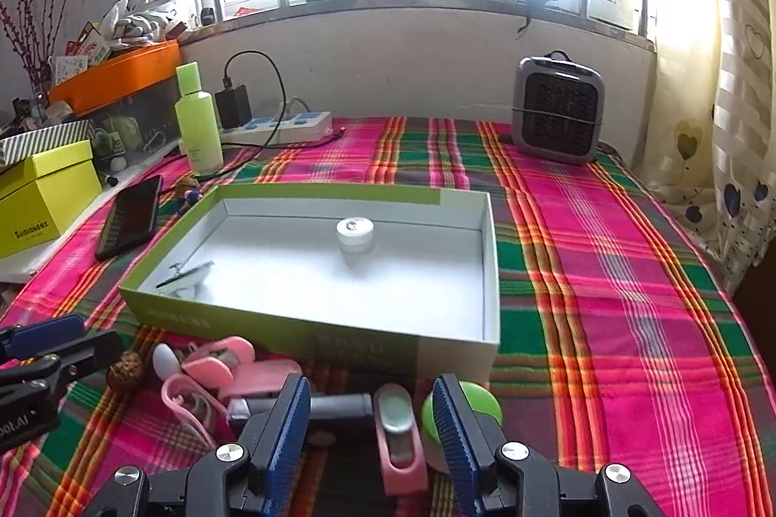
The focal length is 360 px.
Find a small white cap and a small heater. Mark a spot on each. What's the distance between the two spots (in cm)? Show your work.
Small white cap: pixel (356, 231), depth: about 25.3 cm
Small heater: pixel (559, 98), depth: about 33.5 cm
Offset across the image: about 30.4 cm
Depth offset = 33.5 - 25.3 = 8.2 cm
Distance = sqrt(offset across the image^2 + depth offset^2) = sqrt(30.4^2 + 8.2^2) = 31.5 cm
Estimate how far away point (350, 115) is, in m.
0.61
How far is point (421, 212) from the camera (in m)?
0.28
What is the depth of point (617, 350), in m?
0.18
